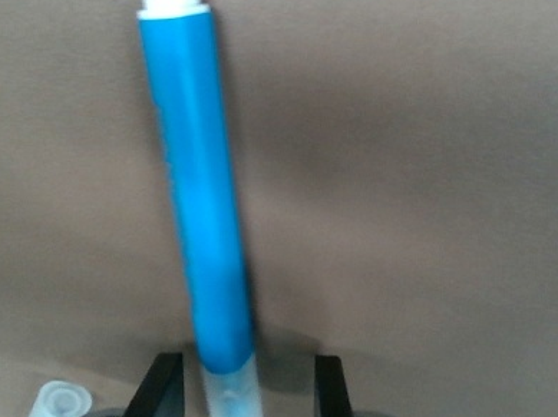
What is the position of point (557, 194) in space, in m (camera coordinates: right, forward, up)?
(0.068, 0.134, 0.004)

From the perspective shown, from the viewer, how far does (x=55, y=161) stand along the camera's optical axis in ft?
0.457

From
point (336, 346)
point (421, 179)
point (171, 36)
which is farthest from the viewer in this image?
point (336, 346)

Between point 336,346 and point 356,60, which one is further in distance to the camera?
point 336,346

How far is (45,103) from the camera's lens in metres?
0.133

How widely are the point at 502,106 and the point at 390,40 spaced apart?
31mm

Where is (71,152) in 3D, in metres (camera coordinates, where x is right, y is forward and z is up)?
(-0.052, 0.138, 0.014)

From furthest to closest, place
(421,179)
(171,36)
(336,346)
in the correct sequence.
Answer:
1. (336,346)
2. (421,179)
3. (171,36)

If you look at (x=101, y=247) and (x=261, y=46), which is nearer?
(x=261, y=46)

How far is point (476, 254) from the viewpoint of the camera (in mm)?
142

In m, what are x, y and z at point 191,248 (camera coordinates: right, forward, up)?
(-0.021, 0.133, -0.009)

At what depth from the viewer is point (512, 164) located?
0.132 m

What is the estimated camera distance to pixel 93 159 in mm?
139

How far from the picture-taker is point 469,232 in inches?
5.51

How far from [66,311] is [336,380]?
7.7cm

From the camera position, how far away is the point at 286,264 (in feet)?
0.482

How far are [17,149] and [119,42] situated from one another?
3.9cm

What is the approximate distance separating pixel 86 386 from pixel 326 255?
8.4cm

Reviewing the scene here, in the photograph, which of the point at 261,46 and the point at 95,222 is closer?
the point at 261,46

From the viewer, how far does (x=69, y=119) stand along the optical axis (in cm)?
13.5

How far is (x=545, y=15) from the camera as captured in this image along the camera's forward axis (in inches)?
4.65

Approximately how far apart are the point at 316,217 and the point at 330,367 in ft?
0.134

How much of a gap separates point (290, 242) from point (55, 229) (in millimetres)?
62
